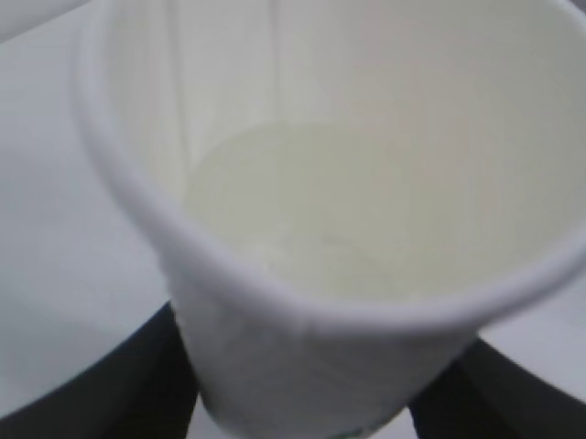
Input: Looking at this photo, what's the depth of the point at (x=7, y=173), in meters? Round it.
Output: 0.29 meters
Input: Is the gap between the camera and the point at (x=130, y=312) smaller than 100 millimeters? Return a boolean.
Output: false
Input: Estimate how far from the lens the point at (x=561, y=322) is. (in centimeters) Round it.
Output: 24 centimeters
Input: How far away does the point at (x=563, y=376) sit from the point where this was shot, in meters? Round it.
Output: 0.21 meters
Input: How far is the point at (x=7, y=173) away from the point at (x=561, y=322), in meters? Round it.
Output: 0.34 meters
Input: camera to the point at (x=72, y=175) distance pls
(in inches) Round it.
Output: 12 inches
